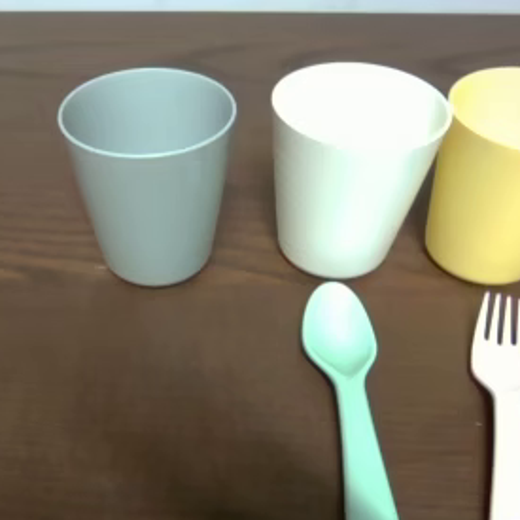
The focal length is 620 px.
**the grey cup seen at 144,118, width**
2.5 inches.

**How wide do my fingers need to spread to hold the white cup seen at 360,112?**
2.6 inches.

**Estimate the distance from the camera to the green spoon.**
11.1 inches.

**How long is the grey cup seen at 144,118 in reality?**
4.0 inches.

